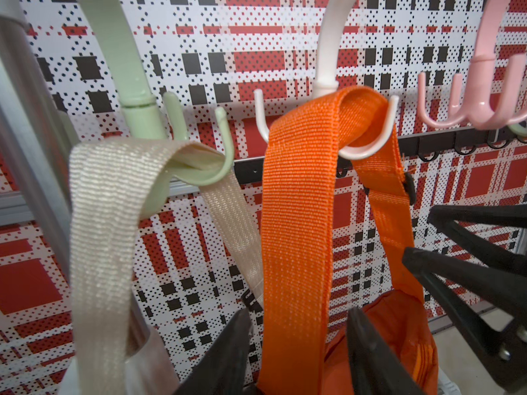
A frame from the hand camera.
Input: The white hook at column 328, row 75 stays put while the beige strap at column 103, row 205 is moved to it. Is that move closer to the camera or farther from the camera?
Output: farther
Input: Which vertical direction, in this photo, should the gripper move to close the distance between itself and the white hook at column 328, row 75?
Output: up
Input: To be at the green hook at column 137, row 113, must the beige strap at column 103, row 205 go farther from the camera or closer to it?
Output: farther
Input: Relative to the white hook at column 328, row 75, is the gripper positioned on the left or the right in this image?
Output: left
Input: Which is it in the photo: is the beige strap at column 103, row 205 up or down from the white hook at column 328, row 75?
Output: down
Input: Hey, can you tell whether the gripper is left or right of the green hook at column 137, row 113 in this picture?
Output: right
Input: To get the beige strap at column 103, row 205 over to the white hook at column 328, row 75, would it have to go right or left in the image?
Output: right
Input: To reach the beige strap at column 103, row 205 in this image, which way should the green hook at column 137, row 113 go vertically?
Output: down
